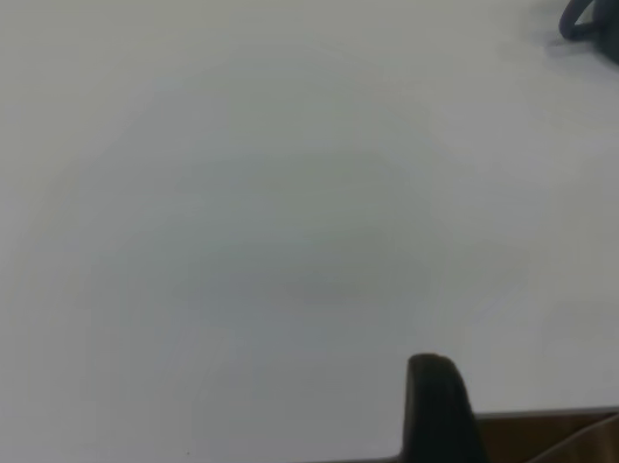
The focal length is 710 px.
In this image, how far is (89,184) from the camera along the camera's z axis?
0.532 meters

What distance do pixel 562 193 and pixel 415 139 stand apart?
11.4 cm

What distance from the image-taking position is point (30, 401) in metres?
0.465

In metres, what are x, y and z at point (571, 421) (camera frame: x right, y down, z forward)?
(0.433, 0.316, 1.187)

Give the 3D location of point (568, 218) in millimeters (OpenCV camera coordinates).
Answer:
(185, -9, 515)

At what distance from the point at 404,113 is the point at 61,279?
0.282m

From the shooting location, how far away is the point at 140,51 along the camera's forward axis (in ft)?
1.908

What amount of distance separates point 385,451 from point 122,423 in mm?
169

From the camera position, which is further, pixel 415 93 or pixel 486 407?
pixel 415 93

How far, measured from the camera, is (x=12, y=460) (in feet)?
1.476

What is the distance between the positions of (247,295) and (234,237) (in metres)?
0.046

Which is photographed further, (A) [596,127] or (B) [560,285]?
(A) [596,127]

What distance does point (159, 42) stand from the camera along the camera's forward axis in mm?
585

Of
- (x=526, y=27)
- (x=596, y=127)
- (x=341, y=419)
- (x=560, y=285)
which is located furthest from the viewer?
(x=526, y=27)

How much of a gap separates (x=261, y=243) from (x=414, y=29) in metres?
0.226

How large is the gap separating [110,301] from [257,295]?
3.97 inches

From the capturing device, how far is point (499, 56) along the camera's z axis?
0.578m

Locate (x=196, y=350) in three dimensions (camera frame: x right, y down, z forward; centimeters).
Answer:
(-7.5, 8.0, 47.8)

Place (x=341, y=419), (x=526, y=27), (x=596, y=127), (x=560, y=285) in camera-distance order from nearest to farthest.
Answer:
(x=341, y=419)
(x=560, y=285)
(x=596, y=127)
(x=526, y=27)

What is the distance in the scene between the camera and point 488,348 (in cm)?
47.5

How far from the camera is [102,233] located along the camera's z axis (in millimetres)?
515

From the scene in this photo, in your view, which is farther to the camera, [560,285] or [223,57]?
[223,57]

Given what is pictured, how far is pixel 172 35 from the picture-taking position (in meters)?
0.588
